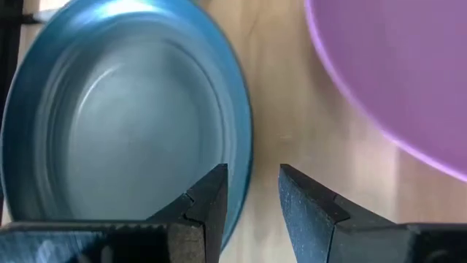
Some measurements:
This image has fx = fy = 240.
Is the purple plate near column 391, row 43 leftward or rightward of the gripper?
1. right
2. left
-> 1.
Moving forward 12 mm along where it's aimed, does the hand stay short of the purple plate near column 391, row 43?
1. Yes
2. No
-> 1.
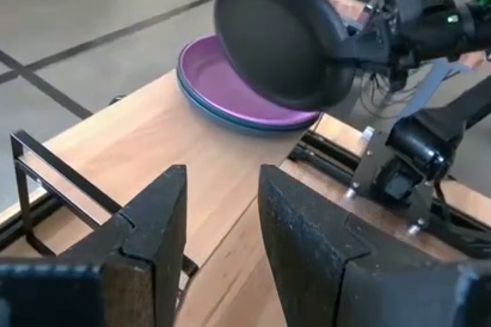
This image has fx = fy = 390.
Is the black plate near column 281, row 30 leftward or rightward of the gripper?
1. right
2. left
-> 1.
Moving forward 280 mm along where it's aimed, does the hand stay short of the black plate near column 281, row 30?
1. No
2. Yes
-> 2.
